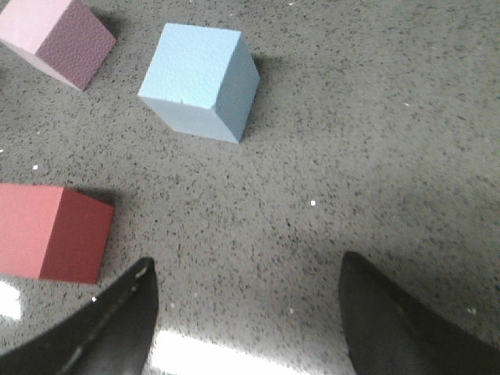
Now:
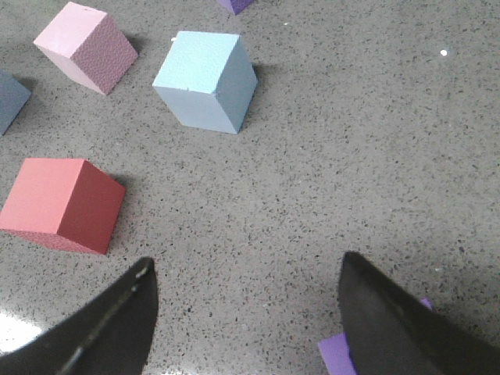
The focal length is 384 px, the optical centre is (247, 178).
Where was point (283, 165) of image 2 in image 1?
[293, 183]
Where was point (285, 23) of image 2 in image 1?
[290, 3]
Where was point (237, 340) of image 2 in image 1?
out of view
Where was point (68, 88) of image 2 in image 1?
[37, 81]
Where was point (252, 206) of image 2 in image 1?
[260, 231]
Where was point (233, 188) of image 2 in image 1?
[237, 209]
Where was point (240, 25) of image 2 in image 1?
[236, 4]
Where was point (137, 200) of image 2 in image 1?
[127, 220]
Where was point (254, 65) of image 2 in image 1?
[255, 57]
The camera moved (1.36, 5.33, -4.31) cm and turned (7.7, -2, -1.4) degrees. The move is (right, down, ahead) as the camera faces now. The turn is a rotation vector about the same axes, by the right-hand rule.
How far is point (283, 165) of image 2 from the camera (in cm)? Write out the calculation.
Match in image 1: (293, 183)
Lens distortion: small
Without the rotation = (293, 183) rotated by (-7.7, 2, 1.4) degrees = (306, 236)
Parallax in y = 236 - 165 = 71 px
Pixels from centre = 236 - 178 = 58 px
Depth = (focal length × move down - pixels from centre × move ahead) / parallax = (384 × 5.33 - 58 × (-4.31)) / 71 = (2046.72 - (-249.98)) / 71 = 2296.7 / 71 = 32.3 cm
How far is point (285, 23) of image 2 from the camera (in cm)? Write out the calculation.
Match in image 1: (290, 3)
Lens distortion: small
Without the rotation = (290, 3) rotated by (-7.7, 2, 1.4) degrees = (305, 63)
Parallax in y = 63 - 23 = 40 px
Pixels from centre = 63 - 178 = -115 px
Depth = (focal length × move down - pixels from centre × move ahead) / parallax = (384 × 5.33 - (-115) × (-4.31)) / 40 = (2046.72 - 495.65) / 40 = 1551.07 / 40 = 38.8 cm
